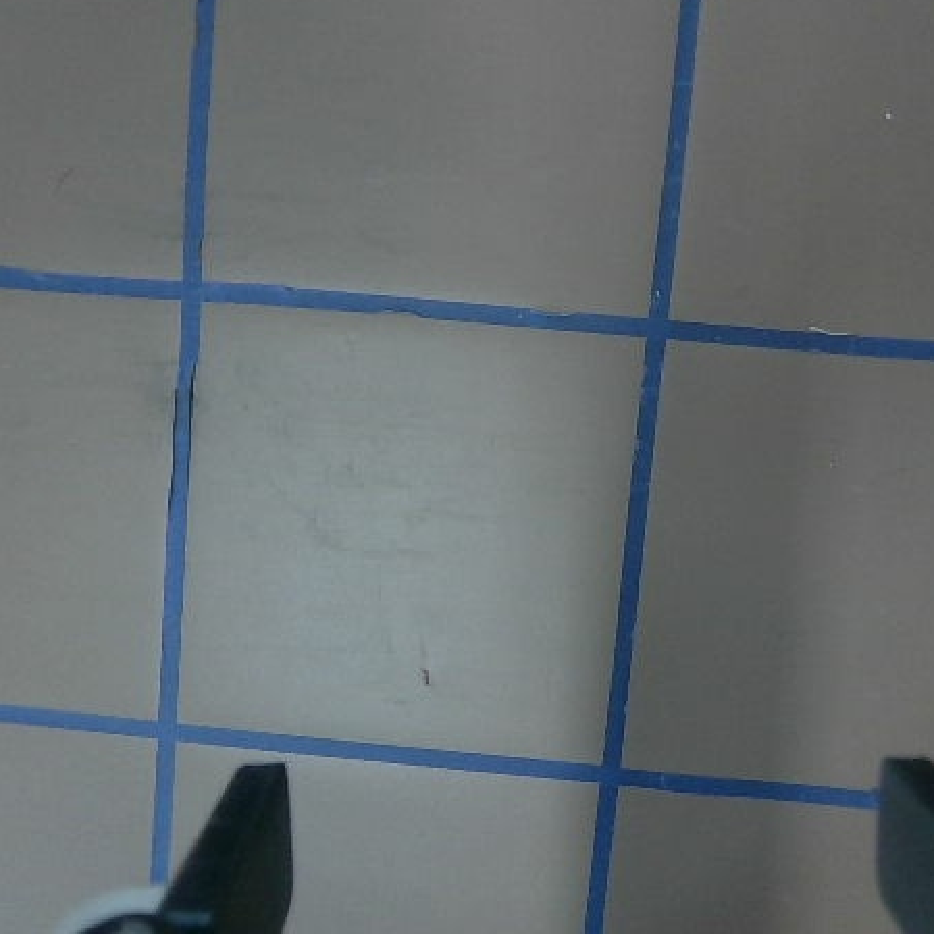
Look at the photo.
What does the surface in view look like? It is a flat, greyish surface with some faint smudges and blue lines crossing it.
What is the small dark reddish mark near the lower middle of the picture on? It is on the grey surface, inside one of the squares formed by the blue lines.
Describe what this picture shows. A close view looks down on a scuffed grey surface marked with a grid of blue lines, with dark gripper parts at the lower edges and no objects set out on it.
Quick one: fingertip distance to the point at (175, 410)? 0.398 m
